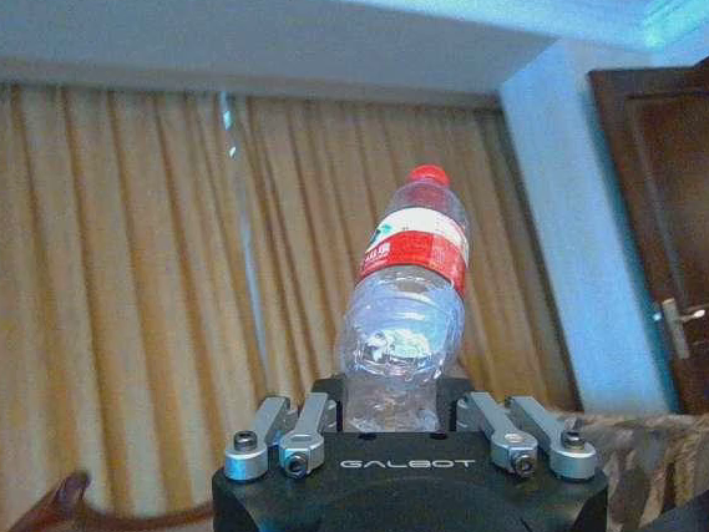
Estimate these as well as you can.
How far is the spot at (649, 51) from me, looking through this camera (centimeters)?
Depth: 254.2 centimeters.
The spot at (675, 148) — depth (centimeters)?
210.5 centimeters.
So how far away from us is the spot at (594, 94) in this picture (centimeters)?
About 207.6 centimeters.
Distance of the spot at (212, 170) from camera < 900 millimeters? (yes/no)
No
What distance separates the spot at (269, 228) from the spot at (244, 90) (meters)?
Around 0.669 meters.
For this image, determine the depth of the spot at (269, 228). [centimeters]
Looks like 228.9 centimeters.
